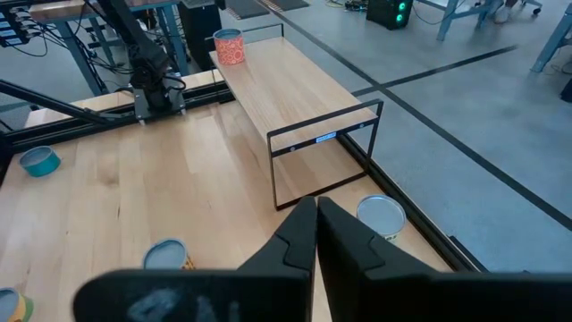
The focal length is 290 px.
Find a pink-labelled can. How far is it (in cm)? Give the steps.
Pixel: (229, 43)
Edge pixels: (226, 29), (234, 64)
Span in pixels = √((234 - 226)² + (64 - 29)²) = 36 px
Real span ≈ 7.7 cm
Depth = focal length · real span / span in pixels = 290 · 7.7 / 36 = 62.0 cm
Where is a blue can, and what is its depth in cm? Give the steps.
Pixel: (40, 161)
Edge pixels: (29, 150), (51, 172)
Span in pixels = √((51 - 29)² + (172 - 150)²) = 31 px
Real span ≈ 6.9 cm
Depth = focal length · real span / span in pixels = 290 · 6.9 / 31 = 64.5 cm
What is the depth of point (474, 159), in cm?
180.7
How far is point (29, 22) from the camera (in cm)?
154.9
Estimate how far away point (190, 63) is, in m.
2.75
